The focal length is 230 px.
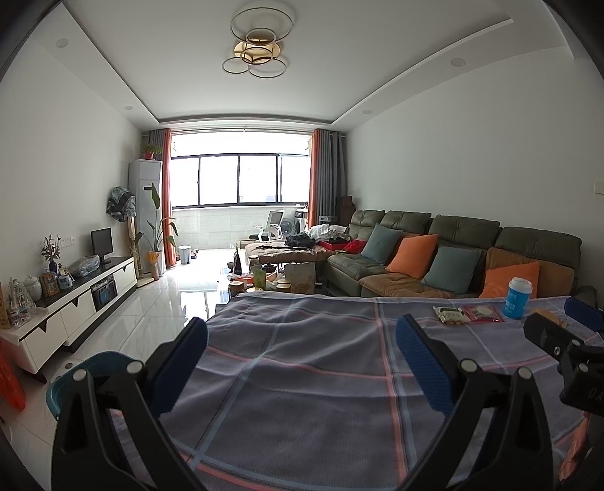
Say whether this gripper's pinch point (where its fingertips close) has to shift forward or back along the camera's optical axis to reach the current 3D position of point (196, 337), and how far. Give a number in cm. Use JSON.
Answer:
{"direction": "back", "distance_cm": 3.6}

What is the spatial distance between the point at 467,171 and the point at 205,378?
7.470ft

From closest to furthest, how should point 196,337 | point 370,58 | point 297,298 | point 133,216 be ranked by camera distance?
point 196,337, point 297,298, point 370,58, point 133,216

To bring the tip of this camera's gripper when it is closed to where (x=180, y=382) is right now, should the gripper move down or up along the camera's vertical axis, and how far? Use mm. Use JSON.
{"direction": "down", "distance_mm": 18}

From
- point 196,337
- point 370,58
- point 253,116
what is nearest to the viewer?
point 196,337

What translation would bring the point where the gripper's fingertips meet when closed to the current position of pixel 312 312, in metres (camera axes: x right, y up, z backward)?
(0.017, -0.073, -0.269)

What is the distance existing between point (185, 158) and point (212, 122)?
167.2cm

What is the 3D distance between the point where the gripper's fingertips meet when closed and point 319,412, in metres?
0.132

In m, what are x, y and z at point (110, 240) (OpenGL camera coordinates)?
(-2.292, 0.128, -2.046)

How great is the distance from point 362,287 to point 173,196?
14.379ft

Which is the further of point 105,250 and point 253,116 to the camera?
point 253,116

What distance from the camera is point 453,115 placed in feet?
5.365

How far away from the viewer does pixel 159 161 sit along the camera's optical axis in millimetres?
2838

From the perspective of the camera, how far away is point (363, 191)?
3460mm

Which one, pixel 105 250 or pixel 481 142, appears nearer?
pixel 481 142

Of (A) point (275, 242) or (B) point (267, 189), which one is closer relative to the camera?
(A) point (275, 242)

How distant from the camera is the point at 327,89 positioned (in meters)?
2.373

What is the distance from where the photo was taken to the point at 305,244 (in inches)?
116.97

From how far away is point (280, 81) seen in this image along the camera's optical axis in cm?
215.1

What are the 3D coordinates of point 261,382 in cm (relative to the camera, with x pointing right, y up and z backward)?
(-4.6, -14.3, -22.2)

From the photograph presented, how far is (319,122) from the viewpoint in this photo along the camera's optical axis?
344.0cm

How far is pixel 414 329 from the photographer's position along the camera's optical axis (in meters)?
0.092

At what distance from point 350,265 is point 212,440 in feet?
6.595

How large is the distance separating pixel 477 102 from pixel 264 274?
228.8 cm

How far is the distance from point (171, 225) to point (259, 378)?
3530mm

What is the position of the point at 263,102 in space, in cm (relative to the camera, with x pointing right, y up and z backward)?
(-55.2, 205.7, -272.6)

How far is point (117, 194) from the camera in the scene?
2.230 meters
